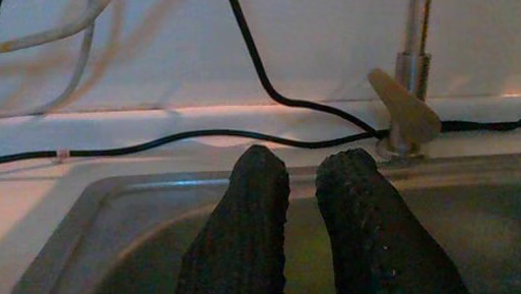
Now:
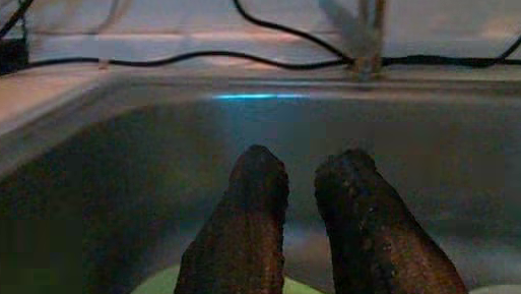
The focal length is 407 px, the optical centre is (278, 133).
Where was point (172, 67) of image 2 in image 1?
[154, 154]
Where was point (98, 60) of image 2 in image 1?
[54, 154]
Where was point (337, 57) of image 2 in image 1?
[362, 130]
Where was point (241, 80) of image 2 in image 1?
hidden
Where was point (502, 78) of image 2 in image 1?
out of view
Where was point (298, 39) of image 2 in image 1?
[315, 111]
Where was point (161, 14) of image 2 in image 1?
[140, 87]
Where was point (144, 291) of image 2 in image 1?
out of view
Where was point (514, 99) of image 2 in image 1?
out of view
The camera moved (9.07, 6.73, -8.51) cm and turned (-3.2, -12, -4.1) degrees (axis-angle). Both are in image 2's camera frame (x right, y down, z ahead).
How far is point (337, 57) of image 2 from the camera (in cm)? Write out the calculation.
Match in image 1: (362, 130)
Lens distortion: small
With the camera's turn undone = (362, 130) rotated by (3.2, 12, 4.1) degrees = (457, 116)
Disparity in x = 457 - 337 = 120 px
Pixels from centre = 457 - 278 = 179 px
Depth = (focal length · move right - pixels from centre · move ahead) / disparity = (407 · 9.07 - 179 · (-8.51)) / 120 = (3691.49 - (-1523.29)) / 120 = 5214.78 / 120 = 43.5 cm
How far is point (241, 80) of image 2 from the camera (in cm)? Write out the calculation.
Match in image 1: hidden, so can't triangulate
Depth by eye ≈ 40.8 cm
